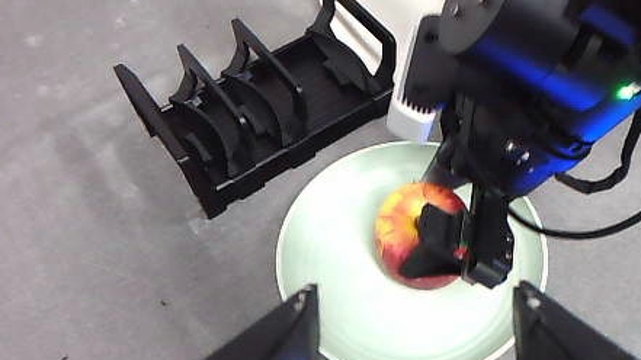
How deep is the apple relative to the fingertips, in the gripper's pointing direction?
=> Something like 11.7 inches.
Which direction and how far sideways to align the fingertips with the apple?
=> My estimate is 0.6 inches left.
